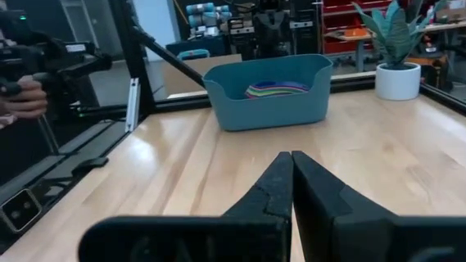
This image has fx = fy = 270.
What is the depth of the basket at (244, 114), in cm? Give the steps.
True size ≈ 23.6 cm
Edges: (209, 99), (329, 86)
Apparent size = √((329 - 209)² + (99 - 86)²) = 121 px
Depth = focal length · true size / apparent size = 270 · 23.6 / 121 = 52.7 cm
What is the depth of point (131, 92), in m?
0.70
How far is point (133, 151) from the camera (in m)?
0.54
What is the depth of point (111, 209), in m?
0.38
